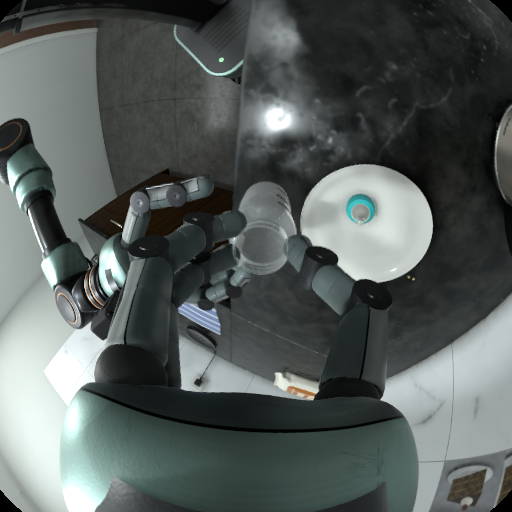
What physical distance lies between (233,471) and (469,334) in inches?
22.68

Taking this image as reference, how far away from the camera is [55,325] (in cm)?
99.4

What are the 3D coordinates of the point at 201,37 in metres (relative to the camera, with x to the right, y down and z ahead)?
(-0.226, -0.905, 0.502)

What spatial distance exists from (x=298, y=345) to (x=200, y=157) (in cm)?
120.3

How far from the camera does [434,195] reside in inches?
7.86

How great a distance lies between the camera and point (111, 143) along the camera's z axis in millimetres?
1442

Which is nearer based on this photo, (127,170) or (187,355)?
(187,355)

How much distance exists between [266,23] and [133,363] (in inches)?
13.20

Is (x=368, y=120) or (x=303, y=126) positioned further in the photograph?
(x=303, y=126)

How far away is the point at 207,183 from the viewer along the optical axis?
152 millimetres

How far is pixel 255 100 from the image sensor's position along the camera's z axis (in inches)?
9.00

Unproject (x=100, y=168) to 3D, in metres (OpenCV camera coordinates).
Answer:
(-1.576, -0.887, 1.577)

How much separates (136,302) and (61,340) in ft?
5.641

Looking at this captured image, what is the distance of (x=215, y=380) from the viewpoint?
3.285 ft

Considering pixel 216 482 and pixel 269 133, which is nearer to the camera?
pixel 216 482

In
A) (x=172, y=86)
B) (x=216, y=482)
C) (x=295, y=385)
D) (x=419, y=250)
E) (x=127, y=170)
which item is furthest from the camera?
(x=127, y=170)

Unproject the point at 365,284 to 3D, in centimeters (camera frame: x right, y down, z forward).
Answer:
(4.9, 1.3, 8.5)

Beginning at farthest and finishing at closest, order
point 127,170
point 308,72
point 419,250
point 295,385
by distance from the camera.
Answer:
1. point 127,170
2. point 295,385
3. point 419,250
4. point 308,72

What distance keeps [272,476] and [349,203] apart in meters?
0.284

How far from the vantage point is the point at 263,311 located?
552mm

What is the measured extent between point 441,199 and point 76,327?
0.523m

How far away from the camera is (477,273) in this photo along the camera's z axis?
214mm

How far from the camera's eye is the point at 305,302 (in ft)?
1.484
